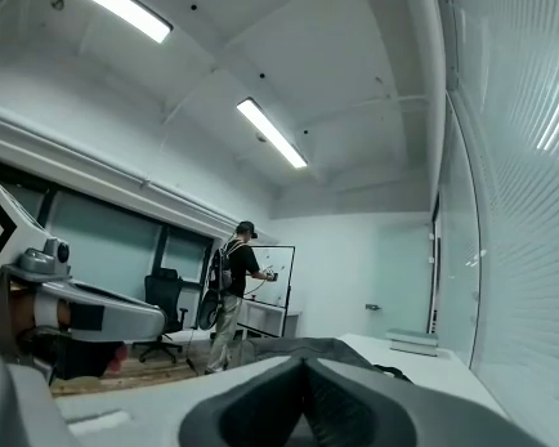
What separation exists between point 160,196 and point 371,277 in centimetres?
324.3

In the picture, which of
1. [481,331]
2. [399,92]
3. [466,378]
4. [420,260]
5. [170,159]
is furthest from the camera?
[170,159]

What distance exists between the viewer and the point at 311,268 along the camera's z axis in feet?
10.822

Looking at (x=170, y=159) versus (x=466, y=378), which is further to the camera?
(x=170, y=159)

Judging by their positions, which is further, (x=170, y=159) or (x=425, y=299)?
(x=170, y=159)

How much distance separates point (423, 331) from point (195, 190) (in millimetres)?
3906

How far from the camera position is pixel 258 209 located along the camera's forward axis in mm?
4101

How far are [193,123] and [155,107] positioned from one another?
654mm

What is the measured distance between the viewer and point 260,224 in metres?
4.126

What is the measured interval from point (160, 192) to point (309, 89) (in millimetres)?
2317

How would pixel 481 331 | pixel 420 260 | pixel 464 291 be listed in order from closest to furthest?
pixel 481 331 → pixel 464 291 → pixel 420 260

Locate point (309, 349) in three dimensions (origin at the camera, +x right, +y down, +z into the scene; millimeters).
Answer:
(73, 328, 436)

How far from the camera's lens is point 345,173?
144.48 inches

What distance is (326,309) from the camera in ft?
9.268

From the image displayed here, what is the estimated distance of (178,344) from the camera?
2.341 metres

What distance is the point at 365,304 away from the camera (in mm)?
2504

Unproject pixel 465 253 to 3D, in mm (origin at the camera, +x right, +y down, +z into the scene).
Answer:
(949, 110, 733)

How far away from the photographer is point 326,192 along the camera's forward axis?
3773 mm

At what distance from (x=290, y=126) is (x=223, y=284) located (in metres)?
2.318

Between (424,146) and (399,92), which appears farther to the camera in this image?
(424,146)

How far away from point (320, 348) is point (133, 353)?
262.4 cm

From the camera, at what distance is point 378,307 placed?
92.98 inches

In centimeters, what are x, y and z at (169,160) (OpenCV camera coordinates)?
(-160.9, -95.7, 274.8)
